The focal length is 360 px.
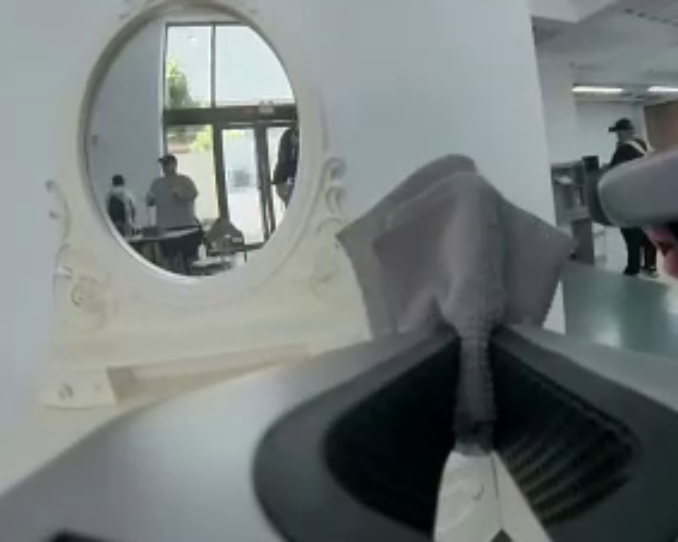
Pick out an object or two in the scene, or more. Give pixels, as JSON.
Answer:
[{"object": "oval mirror", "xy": [192, 111]}]

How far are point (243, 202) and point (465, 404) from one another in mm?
740

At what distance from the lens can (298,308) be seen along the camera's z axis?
80.3cm

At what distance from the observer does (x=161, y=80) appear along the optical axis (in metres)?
0.72

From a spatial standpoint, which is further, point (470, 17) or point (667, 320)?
point (667, 320)

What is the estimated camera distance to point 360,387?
0.302 feet

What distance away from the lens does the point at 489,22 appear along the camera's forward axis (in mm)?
749

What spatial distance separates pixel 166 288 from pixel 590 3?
3396 mm

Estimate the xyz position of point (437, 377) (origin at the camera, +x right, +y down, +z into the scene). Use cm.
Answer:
(2.6, 3.1, 10.4)

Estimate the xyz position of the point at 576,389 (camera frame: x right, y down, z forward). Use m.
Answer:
(0.050, 0.030, 0.072)

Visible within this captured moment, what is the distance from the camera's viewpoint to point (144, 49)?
692 millimetres

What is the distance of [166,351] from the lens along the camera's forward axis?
2.513 feet

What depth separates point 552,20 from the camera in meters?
2.15

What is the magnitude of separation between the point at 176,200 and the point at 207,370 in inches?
13.37

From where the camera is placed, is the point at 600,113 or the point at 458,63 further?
the point at 600,113

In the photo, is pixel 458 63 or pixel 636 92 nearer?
pixel 458 63

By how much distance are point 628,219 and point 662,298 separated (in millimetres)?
2744

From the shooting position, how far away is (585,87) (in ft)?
11.82
